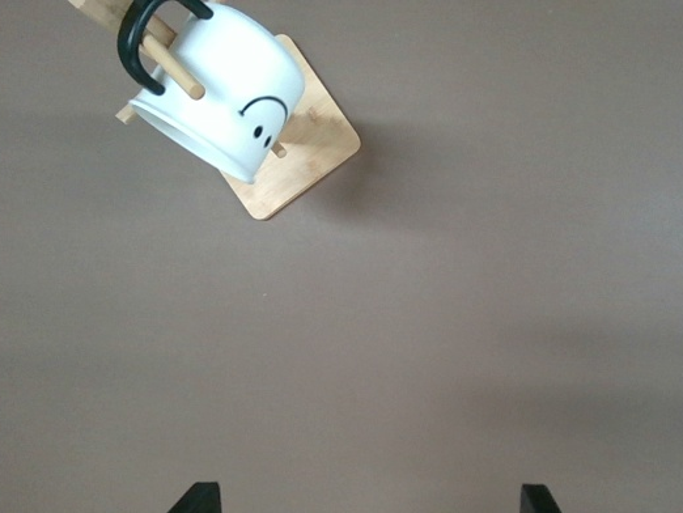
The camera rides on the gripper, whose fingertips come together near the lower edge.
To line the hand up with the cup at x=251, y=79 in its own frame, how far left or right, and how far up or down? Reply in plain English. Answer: Move the gripper 89 millimetres left and 204 millimetres up.
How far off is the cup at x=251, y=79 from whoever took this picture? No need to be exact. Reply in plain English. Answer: About 329 millimetres from the camera.
